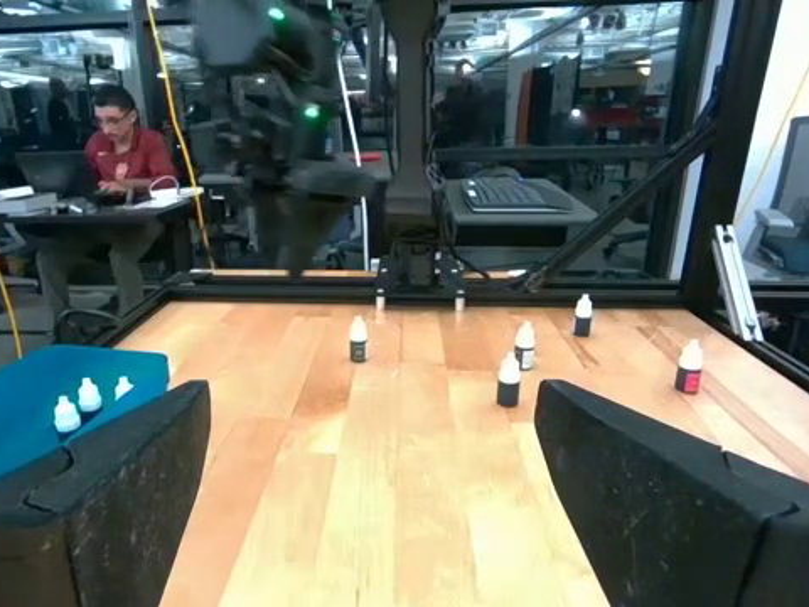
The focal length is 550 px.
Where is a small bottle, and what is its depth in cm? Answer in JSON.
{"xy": [690, 363], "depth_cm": 49.9}
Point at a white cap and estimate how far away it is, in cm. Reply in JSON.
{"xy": [68, 422], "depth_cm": 41.0}
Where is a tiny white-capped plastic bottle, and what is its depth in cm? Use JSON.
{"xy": [356, 334], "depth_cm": 59.6}
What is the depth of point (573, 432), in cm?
9.2
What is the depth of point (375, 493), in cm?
37.8
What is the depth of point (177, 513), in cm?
8.9
